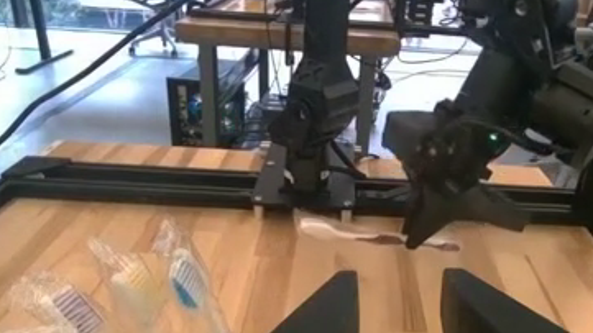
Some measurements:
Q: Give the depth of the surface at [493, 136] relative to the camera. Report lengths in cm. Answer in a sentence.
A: Measured from the camera, the surface at [493, 136] is 45.6 cm away.
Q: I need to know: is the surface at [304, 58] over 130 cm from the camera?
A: no
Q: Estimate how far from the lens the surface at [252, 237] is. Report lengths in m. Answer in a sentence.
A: Seen from the camera, the surface at [252, 237] lies at a depth of 0.621 m.
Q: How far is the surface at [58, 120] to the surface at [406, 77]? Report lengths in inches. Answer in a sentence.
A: The surface at [58, 120] and the surface at [406, 77] are 93.2 in apart.
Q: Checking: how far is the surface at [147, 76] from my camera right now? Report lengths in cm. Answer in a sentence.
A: Looking through the camera, the surface at [147, 76] is about 420.8 cm away.
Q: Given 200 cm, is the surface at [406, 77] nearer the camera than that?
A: no
